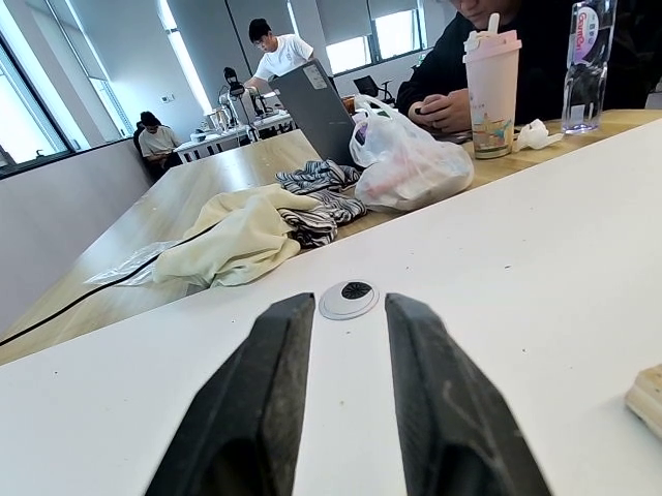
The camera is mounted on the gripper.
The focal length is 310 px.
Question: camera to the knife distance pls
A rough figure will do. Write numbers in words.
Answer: Can't see any knife.

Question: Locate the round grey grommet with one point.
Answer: (x=350, y=300)

